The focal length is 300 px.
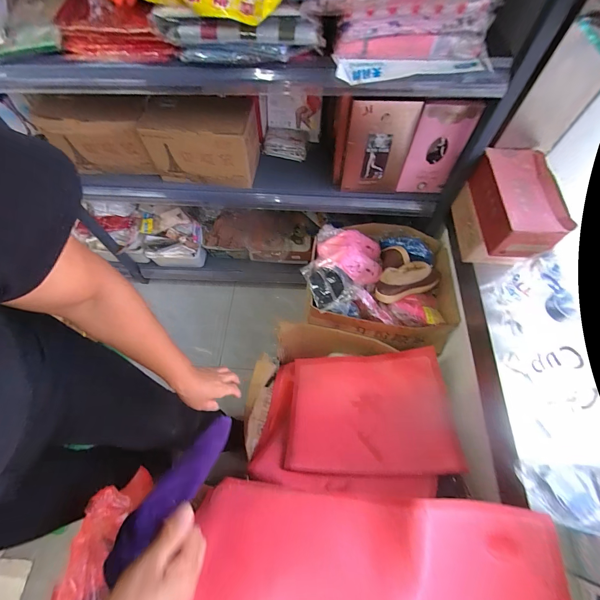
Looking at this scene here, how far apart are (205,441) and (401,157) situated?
807 millimetres

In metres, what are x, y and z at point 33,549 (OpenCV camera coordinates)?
(-0.848, 0.792, 0.941)

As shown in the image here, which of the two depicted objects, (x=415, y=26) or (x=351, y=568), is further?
(x=415, y=26)

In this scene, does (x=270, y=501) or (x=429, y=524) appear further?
(x=270, y=501)

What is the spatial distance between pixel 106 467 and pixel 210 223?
909 mm

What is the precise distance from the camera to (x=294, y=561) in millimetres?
454

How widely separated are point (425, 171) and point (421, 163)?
26 mm

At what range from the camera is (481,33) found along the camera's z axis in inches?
20.70

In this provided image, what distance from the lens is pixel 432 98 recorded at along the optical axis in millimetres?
647

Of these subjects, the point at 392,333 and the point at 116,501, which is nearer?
the point at 116,501

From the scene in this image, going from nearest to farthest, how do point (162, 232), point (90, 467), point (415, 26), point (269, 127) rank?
point (415, 26), point (90, 467), point (269, 127), point (162, 232)

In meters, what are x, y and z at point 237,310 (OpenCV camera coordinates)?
(-0.298, 0.050, 1.409)

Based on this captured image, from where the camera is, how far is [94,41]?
62.1 cm

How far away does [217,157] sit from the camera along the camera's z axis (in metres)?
0.81

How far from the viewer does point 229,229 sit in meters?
1.23

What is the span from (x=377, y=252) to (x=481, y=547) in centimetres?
77.1

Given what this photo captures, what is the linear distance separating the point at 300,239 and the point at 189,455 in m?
0.93

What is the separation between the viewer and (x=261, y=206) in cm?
93.9

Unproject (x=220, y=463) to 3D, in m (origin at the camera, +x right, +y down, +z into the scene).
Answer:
(-0.282, 0.576, 1.045)

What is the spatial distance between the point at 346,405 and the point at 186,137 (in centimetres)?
86.3

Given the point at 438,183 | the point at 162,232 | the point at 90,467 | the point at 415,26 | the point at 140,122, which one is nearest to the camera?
the point at 415,26

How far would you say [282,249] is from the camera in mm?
1209

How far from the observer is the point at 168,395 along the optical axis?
0.69 meters
